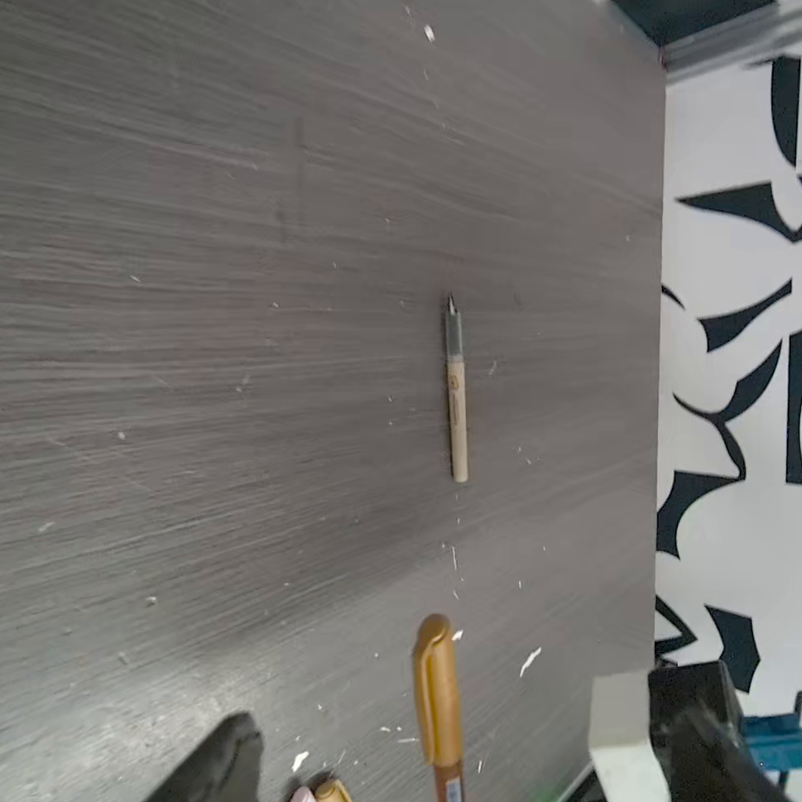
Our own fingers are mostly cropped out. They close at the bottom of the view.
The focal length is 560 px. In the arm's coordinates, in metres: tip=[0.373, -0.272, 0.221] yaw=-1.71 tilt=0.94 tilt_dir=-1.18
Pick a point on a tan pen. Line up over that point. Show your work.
Tan pen: pixel (453, 318)
Spot straight below the gripper: (73, 551)
Gap right in the image ≈ 0.225 m
Gap up in the image ≈ 0.112 m
Image right, in the arm's axes = (cos(yaw), sin(yaw)) = (cos(-1.71), sin(-1.71)) = (-0.139, -0.990)
Image up, in the arm's axes = (-sin(yaw), cos(yaw)) = (0.990, -0.139)
Move = gap right × image right + gap up × image up = 0.225 × (-0.139, -0.990) + 0.112 × (0.990, -0.139) = (0.080, -0.238) m
Target = tip + move = (0.373, -0.272) + (0.080, -0.238) = (0.453, -0.510) m
Length of the move = √(0.080² + (-0.238)²) = 0.251 m
Lined up before the move (within 0.02 m)? 0.251 ≥ 0.02, so no
